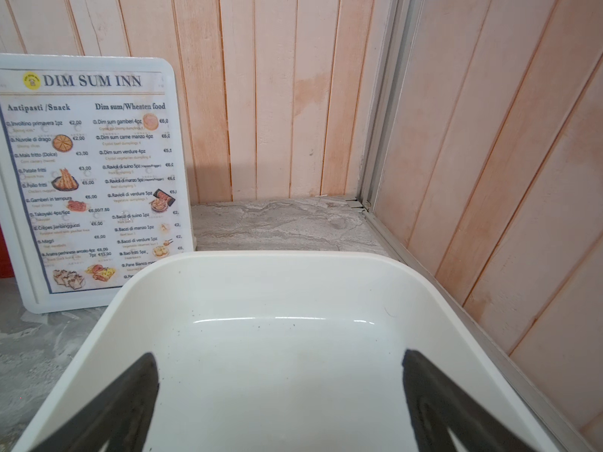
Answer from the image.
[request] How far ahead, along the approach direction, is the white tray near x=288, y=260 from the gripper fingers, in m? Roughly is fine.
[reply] 0.13
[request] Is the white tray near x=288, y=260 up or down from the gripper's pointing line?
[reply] down
